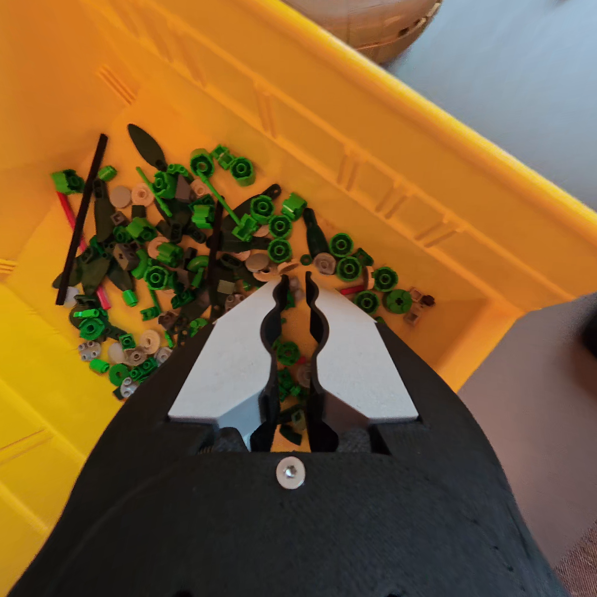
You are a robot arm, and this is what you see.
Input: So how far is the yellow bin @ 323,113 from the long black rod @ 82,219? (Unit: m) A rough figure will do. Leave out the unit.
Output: 0.18
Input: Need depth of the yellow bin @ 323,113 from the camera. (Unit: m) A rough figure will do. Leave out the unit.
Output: 0.09
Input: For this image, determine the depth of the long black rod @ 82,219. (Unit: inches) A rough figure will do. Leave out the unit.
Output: 7
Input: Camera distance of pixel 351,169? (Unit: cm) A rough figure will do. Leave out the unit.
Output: 11
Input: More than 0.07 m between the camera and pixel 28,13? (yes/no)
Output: Yes
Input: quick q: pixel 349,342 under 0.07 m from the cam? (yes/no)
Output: No
